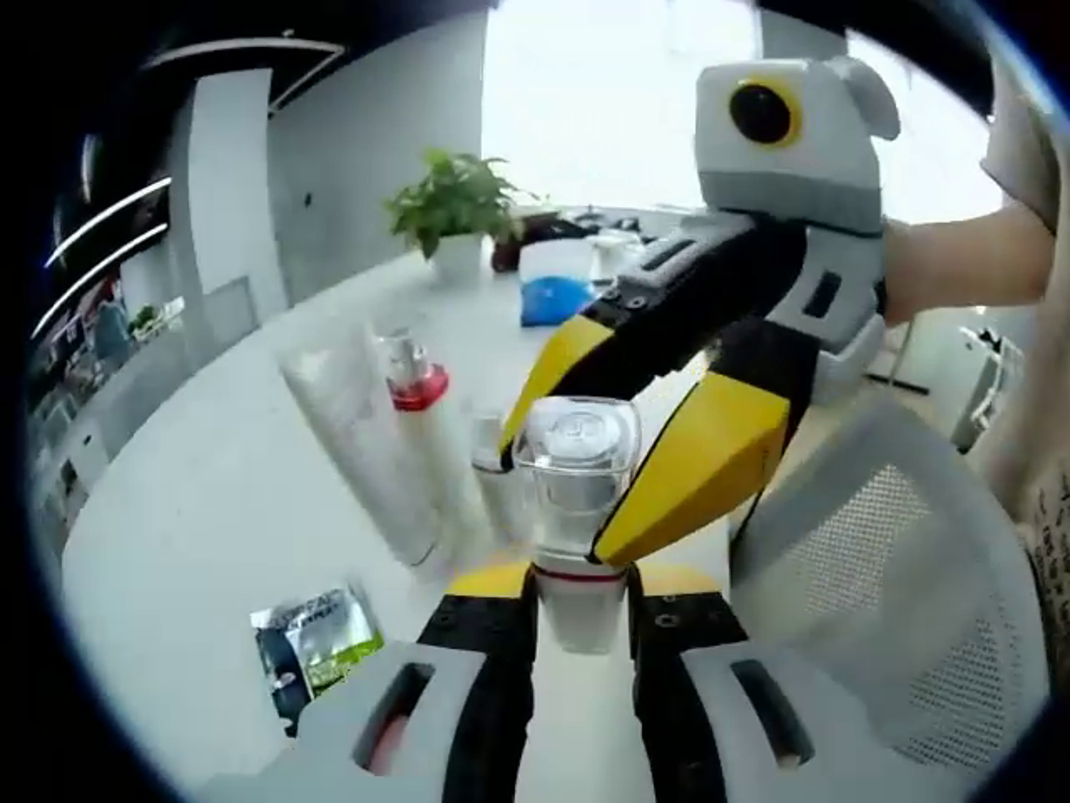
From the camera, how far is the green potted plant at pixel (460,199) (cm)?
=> 72.2
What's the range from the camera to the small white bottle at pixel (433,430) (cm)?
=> 19.9
